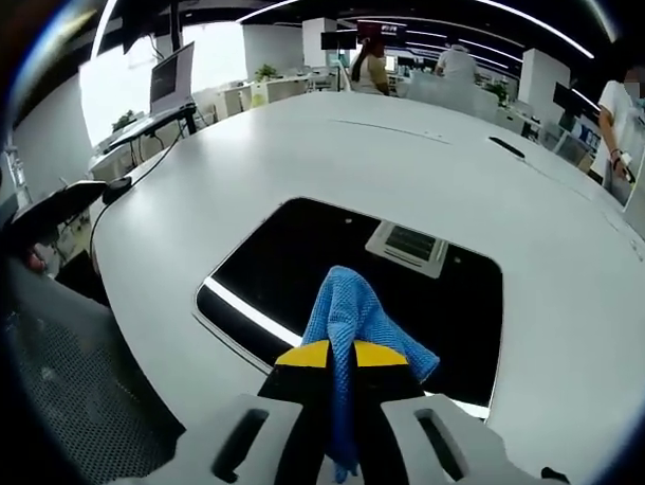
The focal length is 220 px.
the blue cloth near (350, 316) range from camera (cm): 11.5
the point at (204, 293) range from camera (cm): 16.2
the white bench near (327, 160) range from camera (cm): 32.7
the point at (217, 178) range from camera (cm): 31.7
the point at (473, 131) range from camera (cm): 49.7
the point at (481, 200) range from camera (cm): 24.0
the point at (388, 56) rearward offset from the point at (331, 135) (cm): 162.0
